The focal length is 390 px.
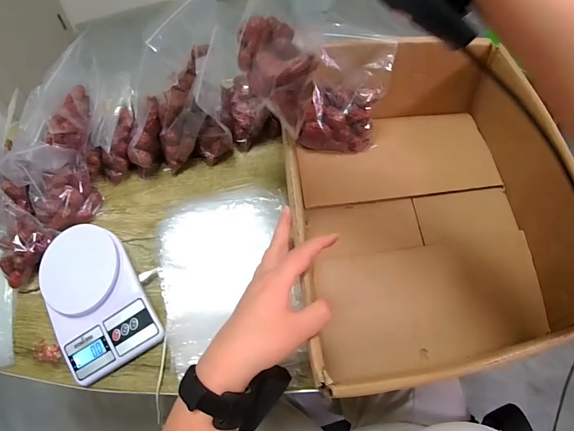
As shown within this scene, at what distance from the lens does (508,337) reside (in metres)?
0.42

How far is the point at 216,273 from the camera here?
47.7 cm

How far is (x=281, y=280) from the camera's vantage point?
12.02 inches

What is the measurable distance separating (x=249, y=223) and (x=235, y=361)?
254mm

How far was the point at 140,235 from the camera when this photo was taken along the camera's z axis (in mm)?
541

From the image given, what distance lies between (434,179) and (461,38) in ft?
1.10

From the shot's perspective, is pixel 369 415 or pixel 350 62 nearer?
pixel 350 62

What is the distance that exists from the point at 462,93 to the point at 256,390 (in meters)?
0.54

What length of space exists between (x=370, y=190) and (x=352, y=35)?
0.718 feet

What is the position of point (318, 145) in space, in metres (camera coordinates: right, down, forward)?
(0.046, -0.103, 0.555)

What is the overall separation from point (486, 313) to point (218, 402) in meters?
0.35

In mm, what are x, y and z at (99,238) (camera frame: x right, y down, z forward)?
(-269, 33, 505)

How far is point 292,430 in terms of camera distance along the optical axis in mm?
578

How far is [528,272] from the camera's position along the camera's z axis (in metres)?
0.45

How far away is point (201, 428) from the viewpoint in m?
0.26

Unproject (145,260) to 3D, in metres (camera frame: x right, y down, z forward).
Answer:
(-0.203, 0.064, 0.523)

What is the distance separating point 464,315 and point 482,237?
4.67 inches

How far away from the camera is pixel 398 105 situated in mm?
575

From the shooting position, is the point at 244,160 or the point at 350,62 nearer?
the point at 350,62

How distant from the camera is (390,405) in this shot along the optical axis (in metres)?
0.54
